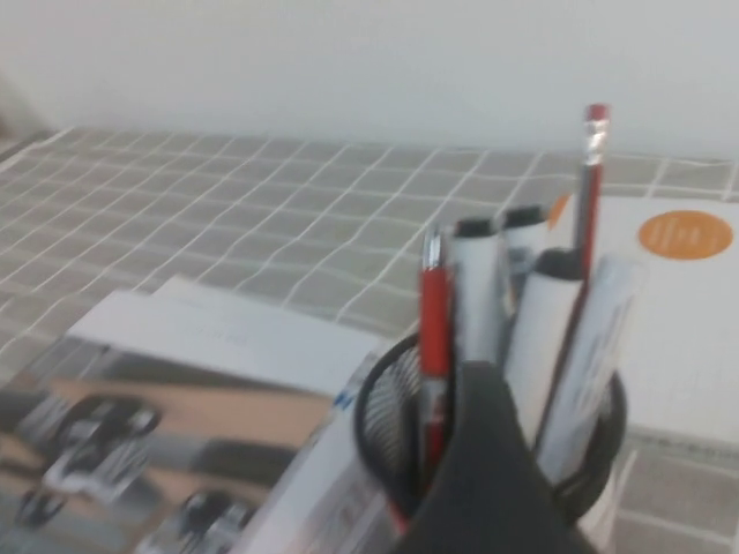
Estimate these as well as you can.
Estimate the camera's range to the surface at (355, 162). Use millimetres.

655 millimetres.

Estimate the camera's range to the surface at (239, 456). Use millimetres.

339 millimetres.

Estimate the camera's range to the surface at (283, 47). Use millimetres.

679 millimetres.

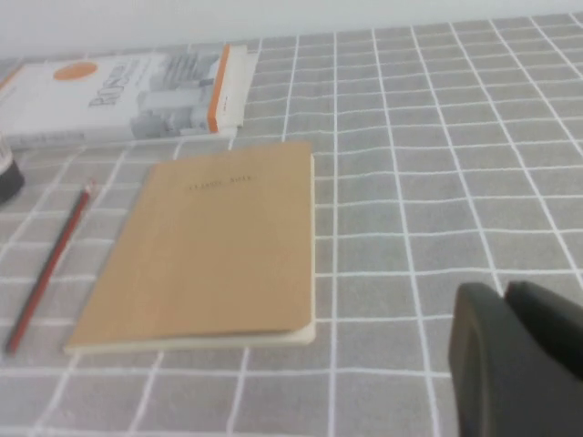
Estimate the camera's range to the surface at (514, 214). Use millimetres.

379 millimetres.

Estimate the camera's range to the surface at (274, 305). Use millimetres.

316 millimetres.

Estimate the camera's range to the surface at (531, 155). Use millimetres.

438 millimetres.

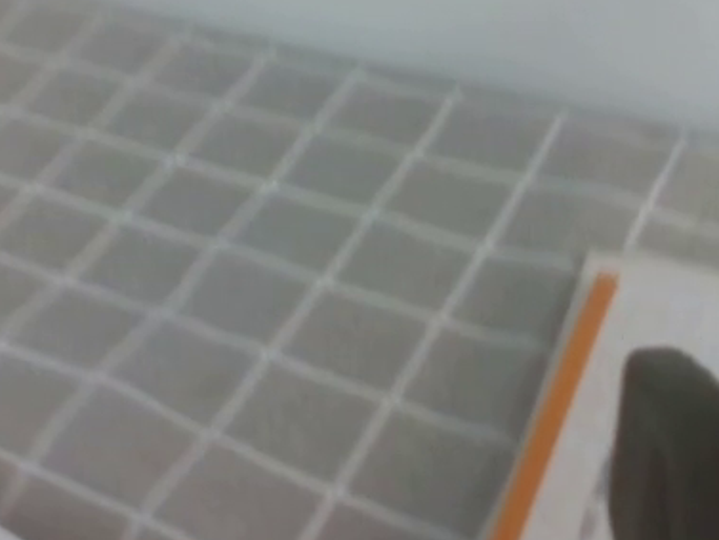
Estimate the camera's range to the surface at (712, 304). Use millimetres.

386 millimetres.

Estimate the camera's range to the surface at (462, 537). Use millimetres.

355 millimetres.

Estimate the camera's range to the surface at (595, 491). Use millimetres.

342 millimetres.

